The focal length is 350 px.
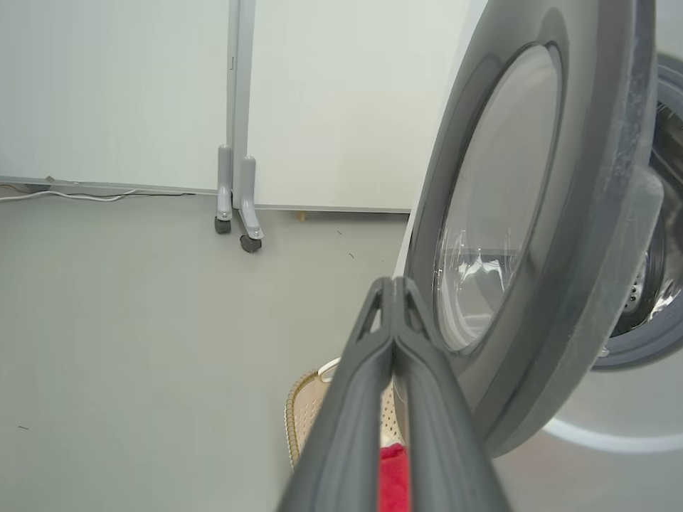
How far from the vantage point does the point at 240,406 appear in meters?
0.60

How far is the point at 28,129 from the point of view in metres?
0.99

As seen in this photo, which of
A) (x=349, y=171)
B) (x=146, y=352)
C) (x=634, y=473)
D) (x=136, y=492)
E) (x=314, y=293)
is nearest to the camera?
(x=634, y=473)

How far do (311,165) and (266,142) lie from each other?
0.15 m

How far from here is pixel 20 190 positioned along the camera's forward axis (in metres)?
1.11

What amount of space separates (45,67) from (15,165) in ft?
0.88

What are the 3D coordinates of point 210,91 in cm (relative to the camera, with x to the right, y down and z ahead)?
(-38.2, -48.0, 109.4)

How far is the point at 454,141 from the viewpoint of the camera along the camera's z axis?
47.0 cm

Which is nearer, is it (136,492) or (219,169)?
(136,492)

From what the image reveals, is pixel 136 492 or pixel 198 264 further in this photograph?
pixel 198 264

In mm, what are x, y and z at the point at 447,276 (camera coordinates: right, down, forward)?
(154, 29, 495)

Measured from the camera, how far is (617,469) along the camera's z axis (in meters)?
0.27

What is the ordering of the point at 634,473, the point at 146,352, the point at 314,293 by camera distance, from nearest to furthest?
the point at 634,473
the point at 146,352
the point at 314,293

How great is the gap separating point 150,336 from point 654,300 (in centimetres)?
80.4

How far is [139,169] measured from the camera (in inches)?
44.38

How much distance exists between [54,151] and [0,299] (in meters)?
0.48

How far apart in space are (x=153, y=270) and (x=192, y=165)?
39.2cm

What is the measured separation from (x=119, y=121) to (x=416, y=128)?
890 millimetres

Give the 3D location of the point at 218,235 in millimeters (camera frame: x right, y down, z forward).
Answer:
(-395, -65, 1173)

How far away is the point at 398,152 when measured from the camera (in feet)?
3.96

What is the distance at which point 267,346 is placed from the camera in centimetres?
74.1

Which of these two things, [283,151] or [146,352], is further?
[283,151]

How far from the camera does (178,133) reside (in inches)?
43.92
